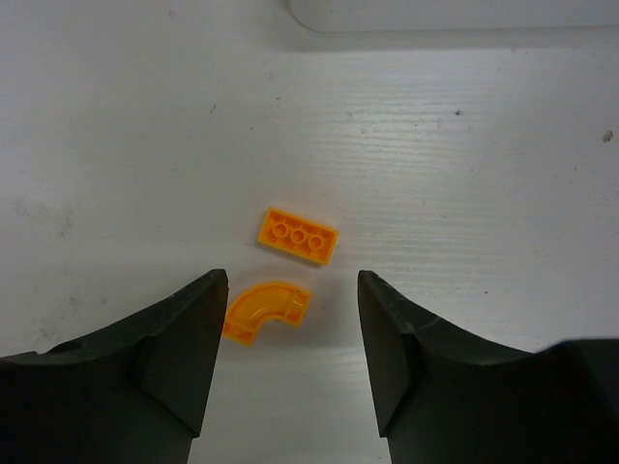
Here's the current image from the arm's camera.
Q: Report the depth value at point <507, 335>. A rough figure will do.
A: About 18 cm from the camera.
Q: What distance separates point <551, 408> from the camera? A rough figure will do.
A: Point <551, 408> sits about 4 cm away.
Q: Straight-line distance, point <163, 74> to point <507, 335>? A rough figure will do.
A: My estimate is 20 cm.
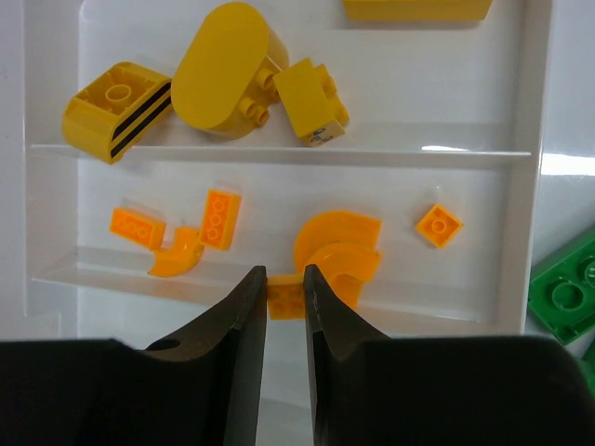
Q: Report the depth value at point <438, 64>. A rough figure will do.
A: About 18 cm from the camera.
Q: What distance separates point <449, 53> from the camera? A rough figure will do.
A: Point <449, 53> sits about 18 cm away.
Q: Straight-line distance, point <332, 118> to point <401, 380>? A rough figure will do.
A: My estimate is 14 cm.
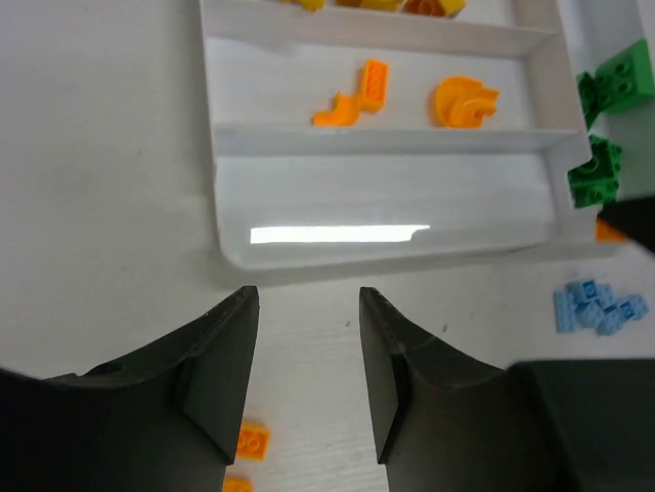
Q: Report the depth value at point <471, 212>. A rough figure will do.
A: About 29 cm from the camera.
Q: What distance separates point <287, 25> from the camera? A rough figure will do.
A: Point <287, 25> sits about 26 cm away.
Q: Straight-line distance, point <359, 117> to point <494, 423>? A rough figure will do.
A: My estimate is 26 cm.
